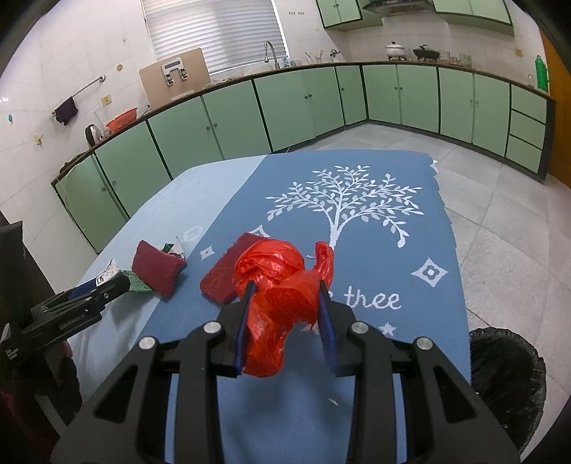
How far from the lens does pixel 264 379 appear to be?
5.10 inches

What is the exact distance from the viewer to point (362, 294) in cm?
16.6

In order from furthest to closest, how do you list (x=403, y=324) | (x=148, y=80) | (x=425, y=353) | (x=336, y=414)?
1. (x=148, y=80)
2. (x=403, y=324)
3. (x=336, y=414)
4. (x=425, y=353)

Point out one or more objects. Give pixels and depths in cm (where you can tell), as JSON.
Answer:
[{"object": "black-lined trash bin", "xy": [507, 371]}, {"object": "crumpled red plastic bag", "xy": [282, 286], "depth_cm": 10.0}]

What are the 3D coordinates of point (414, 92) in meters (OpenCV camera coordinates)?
(1.246, -1.381, 1.526)

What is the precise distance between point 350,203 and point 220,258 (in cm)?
16.6

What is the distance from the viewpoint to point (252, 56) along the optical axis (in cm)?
169.7

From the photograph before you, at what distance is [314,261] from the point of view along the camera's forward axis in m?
0.206

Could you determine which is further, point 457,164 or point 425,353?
point 457,164

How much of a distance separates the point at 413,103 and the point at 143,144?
94.56 inches

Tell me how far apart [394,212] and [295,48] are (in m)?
2.646

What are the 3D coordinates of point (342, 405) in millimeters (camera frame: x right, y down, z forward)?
(35, 109, 105)

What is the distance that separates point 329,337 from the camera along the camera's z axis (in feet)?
0.250

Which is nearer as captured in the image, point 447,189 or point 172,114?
point 447,189

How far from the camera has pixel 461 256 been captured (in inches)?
27.03

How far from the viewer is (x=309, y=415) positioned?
0.339ft

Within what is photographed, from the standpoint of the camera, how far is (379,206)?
0.246 m

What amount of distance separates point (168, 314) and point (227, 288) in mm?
76
